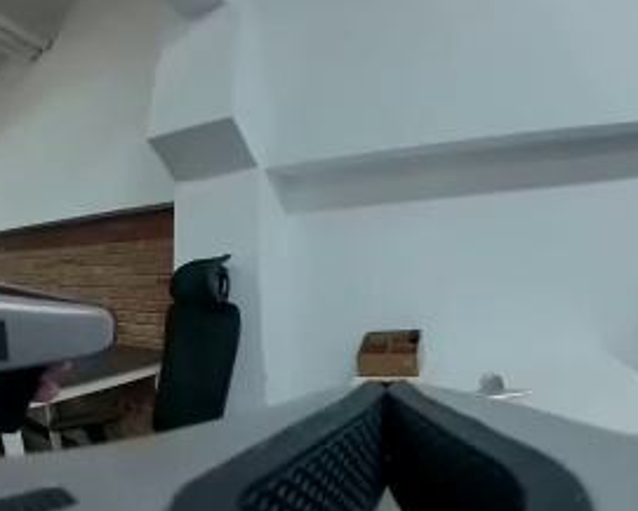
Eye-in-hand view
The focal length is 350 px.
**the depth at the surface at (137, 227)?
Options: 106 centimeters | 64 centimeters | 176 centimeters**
176 centimeters

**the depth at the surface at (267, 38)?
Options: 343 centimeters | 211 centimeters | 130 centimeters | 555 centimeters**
130 centimeters

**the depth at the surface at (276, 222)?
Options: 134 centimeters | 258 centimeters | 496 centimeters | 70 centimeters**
134 centimeters

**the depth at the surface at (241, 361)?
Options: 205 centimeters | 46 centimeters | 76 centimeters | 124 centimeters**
124 centimeters

